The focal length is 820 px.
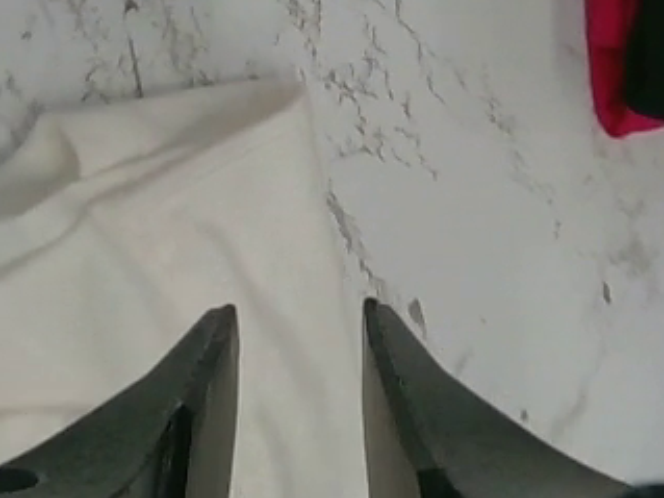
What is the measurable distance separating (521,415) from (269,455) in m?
0.145

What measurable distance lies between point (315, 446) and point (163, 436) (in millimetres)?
272

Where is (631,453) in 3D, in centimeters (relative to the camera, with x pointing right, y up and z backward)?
(17.1, -11.6, -47.4)

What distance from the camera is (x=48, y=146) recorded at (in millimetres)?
268

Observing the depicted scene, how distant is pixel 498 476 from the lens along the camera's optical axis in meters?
0.075

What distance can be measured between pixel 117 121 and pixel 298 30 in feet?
0.266

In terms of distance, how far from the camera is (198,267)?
30.6 cm

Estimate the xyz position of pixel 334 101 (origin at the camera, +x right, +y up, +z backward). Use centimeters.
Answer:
(0.1, 6.0, -32.7)

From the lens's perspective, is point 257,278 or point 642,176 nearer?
point 257,278

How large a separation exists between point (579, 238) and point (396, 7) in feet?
0.528

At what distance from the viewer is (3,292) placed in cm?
26.9

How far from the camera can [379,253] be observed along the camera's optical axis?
1.154ft

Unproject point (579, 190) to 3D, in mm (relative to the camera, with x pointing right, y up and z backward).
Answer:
(125, 30, -414)

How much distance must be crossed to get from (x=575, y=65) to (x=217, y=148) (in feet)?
0.641

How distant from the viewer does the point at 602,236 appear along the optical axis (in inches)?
16.92

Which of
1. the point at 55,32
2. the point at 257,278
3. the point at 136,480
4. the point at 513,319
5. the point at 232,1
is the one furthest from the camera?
the point at 513,319

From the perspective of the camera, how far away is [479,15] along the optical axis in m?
0.360

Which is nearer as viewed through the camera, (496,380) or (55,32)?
(55,32)

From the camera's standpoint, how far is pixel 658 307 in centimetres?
46.6

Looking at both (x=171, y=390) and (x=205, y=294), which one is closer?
(x=171, y=390)

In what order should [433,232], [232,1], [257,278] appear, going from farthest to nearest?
1. [433,232]
2. [257,278]
3. [232,1]

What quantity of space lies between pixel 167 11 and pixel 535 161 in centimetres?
19.6

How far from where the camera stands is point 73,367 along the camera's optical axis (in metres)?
0.286
